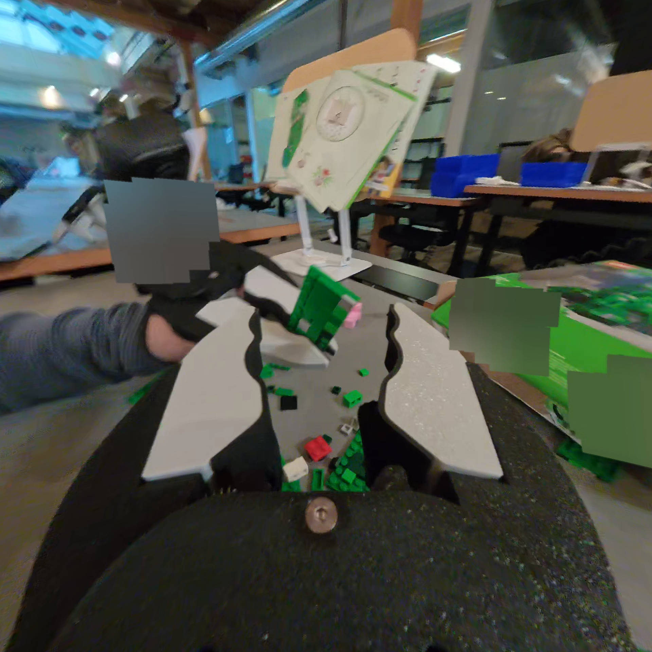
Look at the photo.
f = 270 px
- need distance the spot at x=36, y=512 to the instruction booklet at x=338, y=141
Report lengths in m. Tell me briefly.
- About 0.54 m, straight-line.
- I need to know: is the instruction booklet at x=338, y=141 nearer the camera than the spot at x=542, y=157 is? True or false?
- True.
- How far into the scene is the spot at x=36, y=512, counting from the camera? Report lengths in m. Tell me briefly.
- Approximately 0.18 m.
- In this picture, how far from the camera is the spot at x=391, y=218? Report lengths in m. Tell me briefly.
- Depth: 2.66 m.
- the depth at the spot at x=495, y=226? Report lengths in m. Tell me briefly.
- Estimated at 1.70 m.
- Is the gap between the camera and the spot at x=202, y=32 smaller than 2 m? True or false?
- False.
- Judge whether the spot at x=41, y=178 lies more than 1.7 m away from the camera. True or false?
- True.
- Is the spot at x=623, y=553 nearer than 0.31 m to the camera or not? True or false?
- True.
